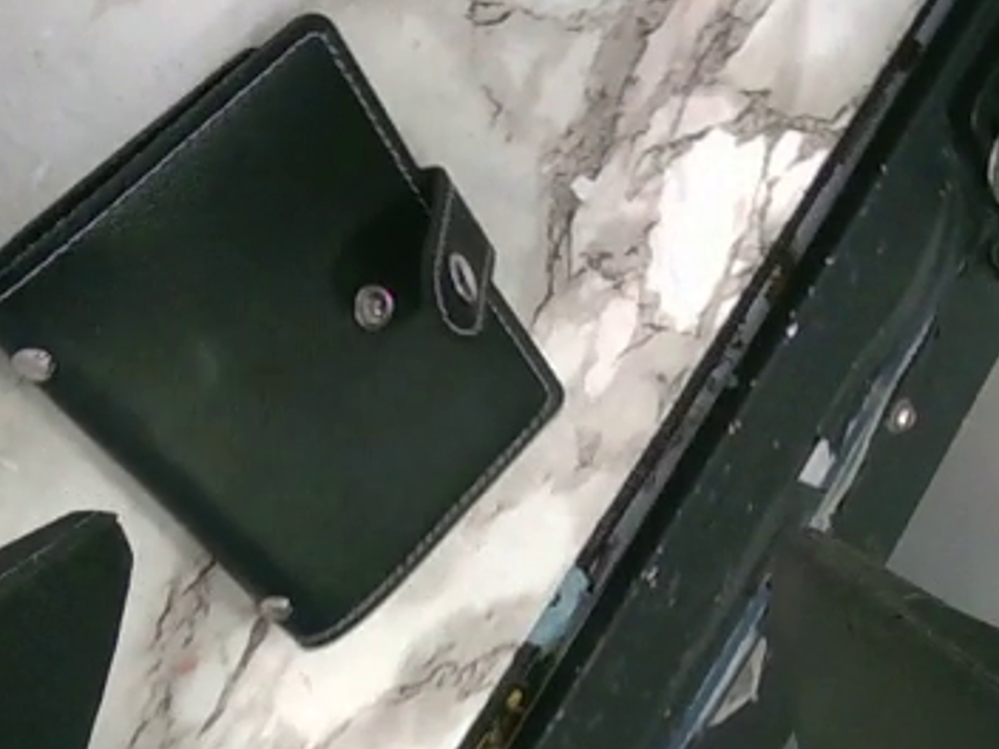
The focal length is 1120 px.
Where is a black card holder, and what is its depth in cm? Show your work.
Pixel: (259, 304)
Opposite edges: (134, 473), (458, 193)
Span in pixels = √((458 − 134)² + (473 − 193)²) = 428 px
Physical span ≈ 8.3 cm
Distance from the camera = focal length × physical span ÷ span in pixels = 1120 × 8.3 ÷ 428 = 21.7 cm
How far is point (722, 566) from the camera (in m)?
0.356
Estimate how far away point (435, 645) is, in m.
0.282
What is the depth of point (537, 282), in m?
0.271
